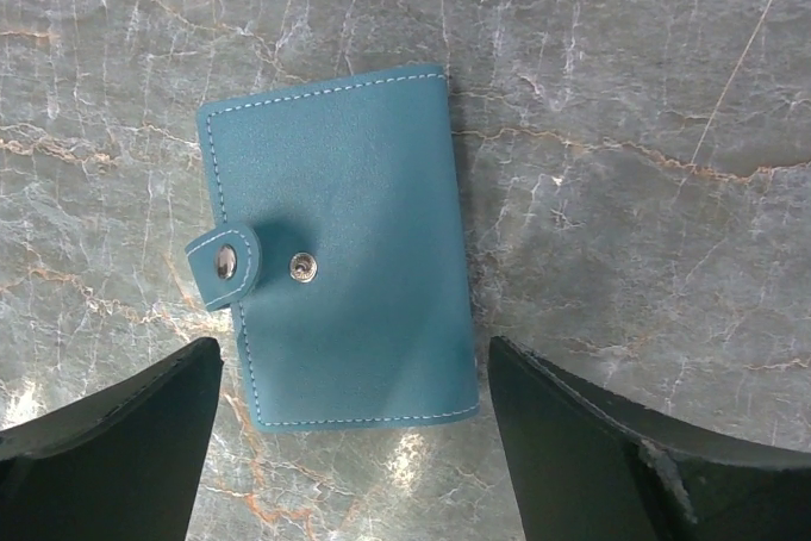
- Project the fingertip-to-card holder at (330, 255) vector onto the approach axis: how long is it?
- 0.9in
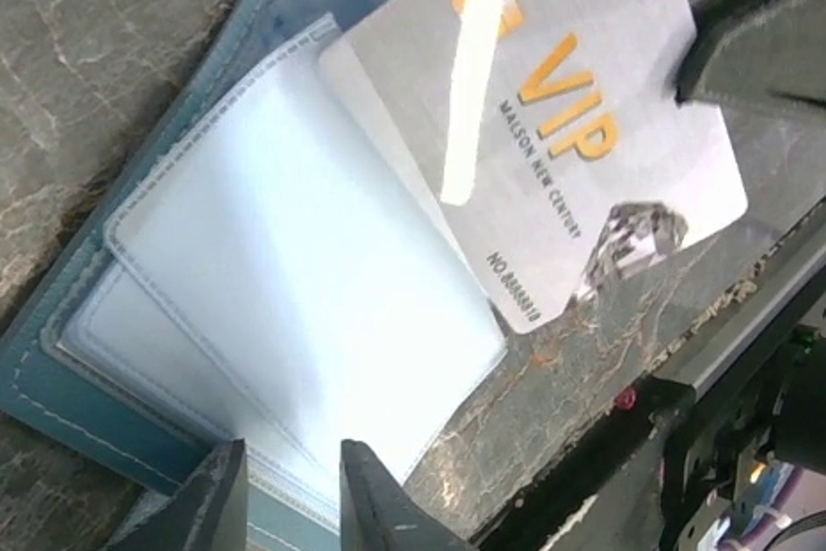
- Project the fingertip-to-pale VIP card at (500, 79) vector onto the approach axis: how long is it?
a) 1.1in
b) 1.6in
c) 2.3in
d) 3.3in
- b
